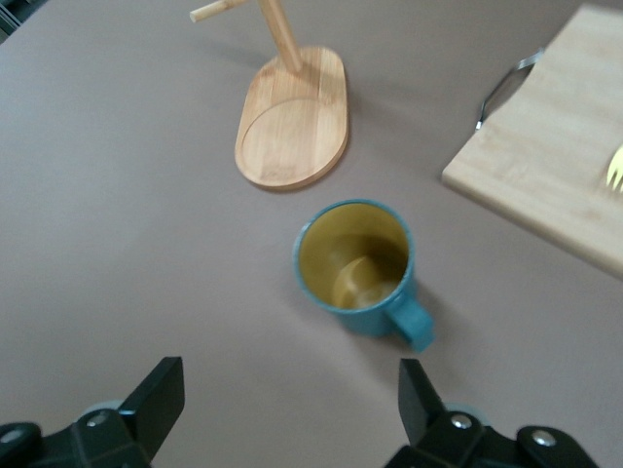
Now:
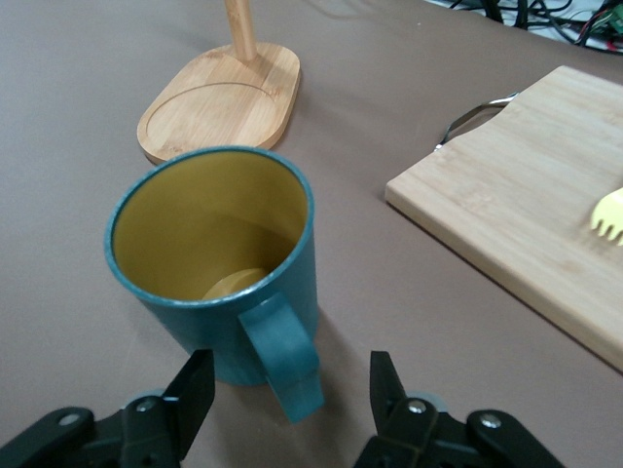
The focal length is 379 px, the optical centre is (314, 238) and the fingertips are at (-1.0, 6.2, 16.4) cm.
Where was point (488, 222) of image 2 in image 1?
[525, 191]
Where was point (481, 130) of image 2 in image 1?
[512, 103]
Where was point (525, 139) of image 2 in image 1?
[551, 103]
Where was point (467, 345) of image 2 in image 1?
[524, 286]
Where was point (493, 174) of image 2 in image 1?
[526, 145]
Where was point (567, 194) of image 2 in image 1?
[588, 151]
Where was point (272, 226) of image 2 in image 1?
[373, 234]
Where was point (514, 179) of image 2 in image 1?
[544, 147]
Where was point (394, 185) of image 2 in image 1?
[448, 172]
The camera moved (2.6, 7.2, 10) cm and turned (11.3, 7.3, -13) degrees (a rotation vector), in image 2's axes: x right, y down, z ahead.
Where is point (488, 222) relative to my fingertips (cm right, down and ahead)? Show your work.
In image 1: (525, 191)
Lens distortion: small
Without the rotation = (525, 191) rotated by (-11.3, -7.3, 13) degrees = (464, 307)
Parallax in y = 307 - 222 = 85 px
Pixels from centre = 307 - 238 = 69 px
Depth = (focal length * move down - pixels from centre * move ahead) / parallax = (379 * 7.2 - 69 * 10) / 85 = (2728.8 - 690) / 85 = 2038.8 / 85 = 24.0 cm
Right of the camera = (x - centre x) * depth / focal length = (488 - 314) * 24.0 / 379 = 11.0 cm
Down from the camera = (y - centre y) * depth / focal length = (222 - 238) * 24.0 / 379 = -1.0 cm
From the fingertips = (right, down, depth) - fingertips = (11.0, -1.0, 24.0) - (-1.0, 6.2, 16.4) = (12.0, -7.2, 7.6) cm
Between the fingers? no
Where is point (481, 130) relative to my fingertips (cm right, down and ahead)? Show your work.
In image 1: (512, 103)
Lens distortion: small
Without the rotation = (512, 103) rotated by (-11.3, -7.3, 13) degrees = (463, 225)
Parallax in y = 225 - 130 = 95 px
Pixels from centre = 225 - 238 = -13 px
Depth = (focal length * move down - pixels from centre * move ahead) / parallax = (379 * 7.2 - (-13) * 10) / 95 = (2728.8 - (-130)) / 95 = 2858.8 / 95 = 30.1 cm
Right of the camera ~ 13.4 cm
Down from the camera ~ -8.7 cm
From the fingertips = (right, down, depth) - fingertips = (13.4, -8.7, 30.1) - (-1.0, 6.2, 16.4) = (14.4, -14.9, 13.7) cm
Between the fingers? no
